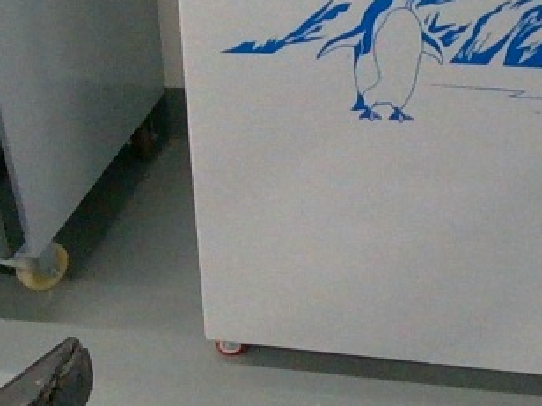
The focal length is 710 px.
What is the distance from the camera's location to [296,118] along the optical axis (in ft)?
2.045

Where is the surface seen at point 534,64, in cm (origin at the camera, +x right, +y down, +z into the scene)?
(21.3, -11.2, 56.0)

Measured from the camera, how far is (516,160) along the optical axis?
23.65 inches

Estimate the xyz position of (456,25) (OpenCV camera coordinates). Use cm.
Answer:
(14.9, -14.2, 55.8)

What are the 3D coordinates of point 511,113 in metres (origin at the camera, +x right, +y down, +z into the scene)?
(0.202, -0.075, 0.583)

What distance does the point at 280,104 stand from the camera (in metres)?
0.621

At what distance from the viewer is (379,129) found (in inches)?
24.11

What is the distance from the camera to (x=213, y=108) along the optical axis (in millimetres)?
636

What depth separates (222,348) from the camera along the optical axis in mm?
792

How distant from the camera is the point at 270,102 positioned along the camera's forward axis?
0.622 meters

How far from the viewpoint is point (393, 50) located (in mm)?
578

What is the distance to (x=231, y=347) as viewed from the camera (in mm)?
786
